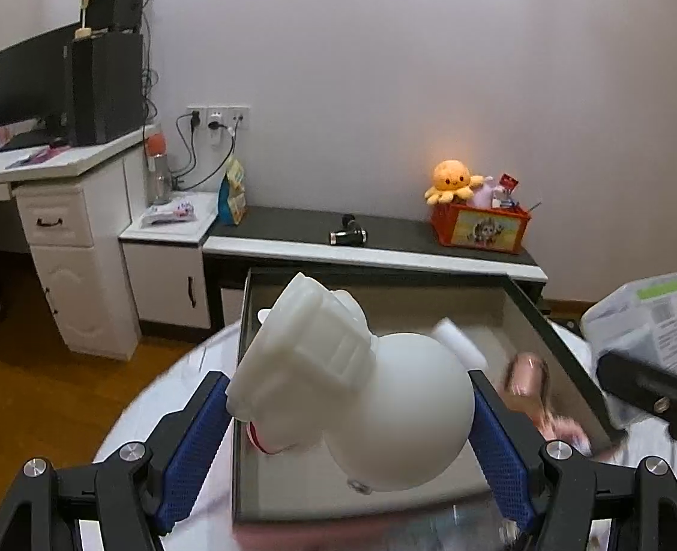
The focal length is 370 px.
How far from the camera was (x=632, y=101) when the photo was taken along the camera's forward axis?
44.61 inches

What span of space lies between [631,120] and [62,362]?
260.4 centimetres

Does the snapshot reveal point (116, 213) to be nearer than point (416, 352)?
No

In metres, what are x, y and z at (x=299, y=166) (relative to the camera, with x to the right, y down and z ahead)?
(-0.148, -0.411, 1.347)

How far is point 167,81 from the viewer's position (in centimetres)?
115.0

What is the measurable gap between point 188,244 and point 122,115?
0.527 metres

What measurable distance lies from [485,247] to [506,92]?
61.4cm

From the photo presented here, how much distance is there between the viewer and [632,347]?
0.373 feet

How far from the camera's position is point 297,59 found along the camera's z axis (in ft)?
3.737

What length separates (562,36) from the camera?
1037mm

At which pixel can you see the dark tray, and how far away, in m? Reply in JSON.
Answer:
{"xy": [554, 342], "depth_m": 0.300}

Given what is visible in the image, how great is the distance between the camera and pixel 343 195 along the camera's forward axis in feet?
4.618

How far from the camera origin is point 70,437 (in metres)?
0.855

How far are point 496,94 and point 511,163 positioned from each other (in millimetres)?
290

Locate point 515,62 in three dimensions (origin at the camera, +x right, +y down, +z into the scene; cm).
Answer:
(66.8, -81.0, 111.8)

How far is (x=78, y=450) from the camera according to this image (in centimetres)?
82.5

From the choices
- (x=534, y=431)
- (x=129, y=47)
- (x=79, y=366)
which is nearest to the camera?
(x=534, y=431)

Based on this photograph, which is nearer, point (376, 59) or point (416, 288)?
point (416, 288)
